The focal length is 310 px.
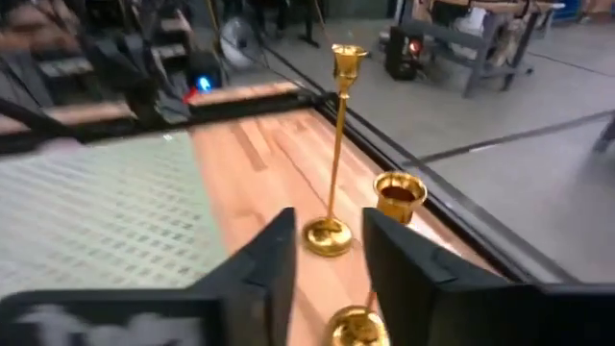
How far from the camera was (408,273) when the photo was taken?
0.070 metres

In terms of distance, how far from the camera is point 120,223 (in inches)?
11.04

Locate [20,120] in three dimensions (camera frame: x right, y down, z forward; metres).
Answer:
(-0.483, -0.089, 0.526)

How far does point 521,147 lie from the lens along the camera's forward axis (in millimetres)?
2415

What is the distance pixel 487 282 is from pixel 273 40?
17.133 ft

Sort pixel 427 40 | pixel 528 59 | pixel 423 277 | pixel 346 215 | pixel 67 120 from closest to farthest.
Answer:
pixel 423 277
pixel 346 215
pixel 67 120
pixel 427 40
pixel 528 59

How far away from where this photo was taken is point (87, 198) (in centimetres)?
30.4

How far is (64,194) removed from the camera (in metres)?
0.308

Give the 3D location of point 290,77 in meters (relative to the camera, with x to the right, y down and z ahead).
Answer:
(-0.156, -1.084, 3.539)

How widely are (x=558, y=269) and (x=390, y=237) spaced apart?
1900 millimetres

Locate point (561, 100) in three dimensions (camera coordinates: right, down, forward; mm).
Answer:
(2691, -759, 3228)

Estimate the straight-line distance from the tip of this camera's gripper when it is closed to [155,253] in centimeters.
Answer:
20.1

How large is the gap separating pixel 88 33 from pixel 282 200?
1.088 feet

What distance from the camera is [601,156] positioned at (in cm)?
233.3

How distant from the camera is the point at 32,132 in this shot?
1.871ft

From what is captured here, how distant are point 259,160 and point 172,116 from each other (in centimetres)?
22.4

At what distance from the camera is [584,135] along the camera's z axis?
2.605m

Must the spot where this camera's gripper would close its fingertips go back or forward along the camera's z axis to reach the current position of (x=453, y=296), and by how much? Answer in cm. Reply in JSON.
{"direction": "back", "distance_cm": 5.5}

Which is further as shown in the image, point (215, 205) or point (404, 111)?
point (404, 111)

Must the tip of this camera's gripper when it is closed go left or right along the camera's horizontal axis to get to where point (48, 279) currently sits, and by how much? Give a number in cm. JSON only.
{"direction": "left", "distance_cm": 20.8}

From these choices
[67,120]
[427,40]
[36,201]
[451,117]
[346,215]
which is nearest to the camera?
[36,201]

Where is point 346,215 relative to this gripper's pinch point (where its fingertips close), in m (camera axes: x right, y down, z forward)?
(0.050, 0.043, 0.344)

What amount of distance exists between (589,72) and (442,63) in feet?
6.540

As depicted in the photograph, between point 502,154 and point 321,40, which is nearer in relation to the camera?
point 502,154

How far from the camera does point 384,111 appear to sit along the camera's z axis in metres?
2.882

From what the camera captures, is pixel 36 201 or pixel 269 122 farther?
pixel 269 122

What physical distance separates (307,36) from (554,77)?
341.9 centimetres
